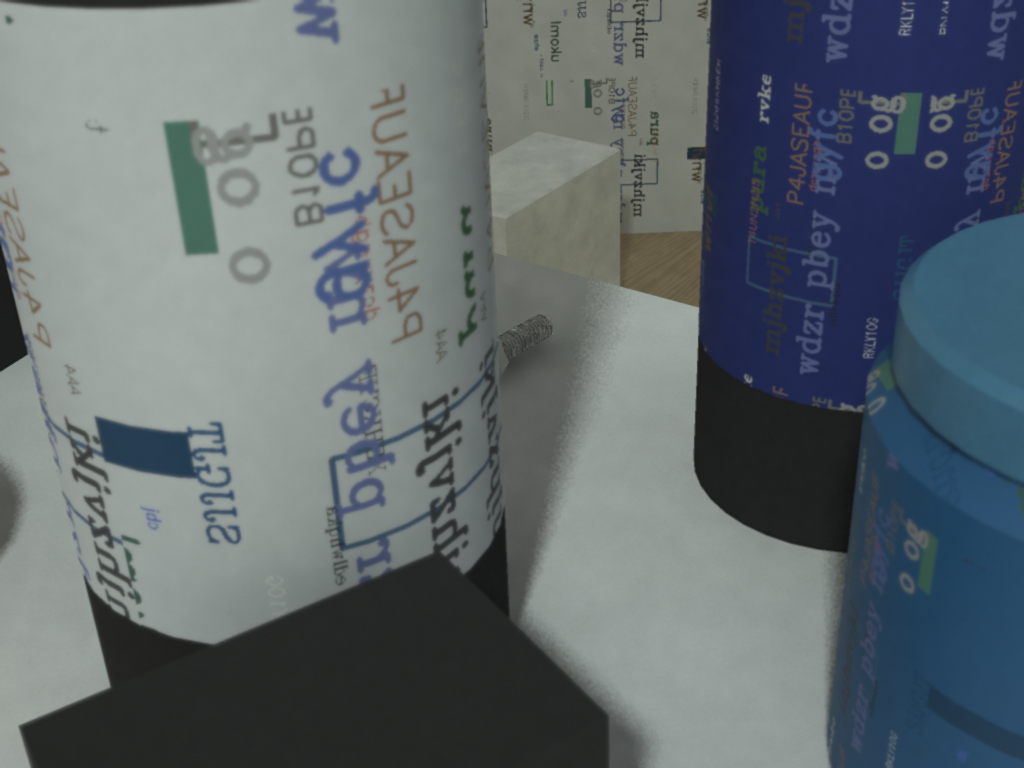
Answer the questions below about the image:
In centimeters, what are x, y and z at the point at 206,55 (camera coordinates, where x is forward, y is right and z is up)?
(19.1, -4.3, 4.6)

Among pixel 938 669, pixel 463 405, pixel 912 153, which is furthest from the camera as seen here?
pixel 912 153

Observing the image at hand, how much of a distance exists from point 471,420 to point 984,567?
94mm

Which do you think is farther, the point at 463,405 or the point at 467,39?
the point at 463,405

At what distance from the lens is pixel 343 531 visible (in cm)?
23.7

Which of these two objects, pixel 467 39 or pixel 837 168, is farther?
pixel 837 168

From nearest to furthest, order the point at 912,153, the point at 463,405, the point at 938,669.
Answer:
the point at 938,669
the point at 463,405
the point at 912,153

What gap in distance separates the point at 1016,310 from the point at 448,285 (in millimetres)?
92

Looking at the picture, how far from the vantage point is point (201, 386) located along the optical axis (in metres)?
0.22

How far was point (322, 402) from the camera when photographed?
223 millimetres

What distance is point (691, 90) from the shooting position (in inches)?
102.57

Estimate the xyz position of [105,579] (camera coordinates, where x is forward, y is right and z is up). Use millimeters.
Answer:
(253, -76, -36)

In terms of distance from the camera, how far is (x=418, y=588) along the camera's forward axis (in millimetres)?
222

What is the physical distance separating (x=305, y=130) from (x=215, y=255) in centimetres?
2.4

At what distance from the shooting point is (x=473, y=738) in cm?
19.3

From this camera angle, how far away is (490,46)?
2.56 meters

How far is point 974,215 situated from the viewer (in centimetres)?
28.5

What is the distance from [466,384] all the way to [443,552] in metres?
0.03

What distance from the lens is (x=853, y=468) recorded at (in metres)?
0.32

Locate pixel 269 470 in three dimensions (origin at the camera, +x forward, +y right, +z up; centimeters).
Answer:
(22.7, -4.0, -1.4)

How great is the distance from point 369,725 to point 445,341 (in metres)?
0.07

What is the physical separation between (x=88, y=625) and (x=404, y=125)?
163 mm

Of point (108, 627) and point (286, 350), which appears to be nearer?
point (286, 350)
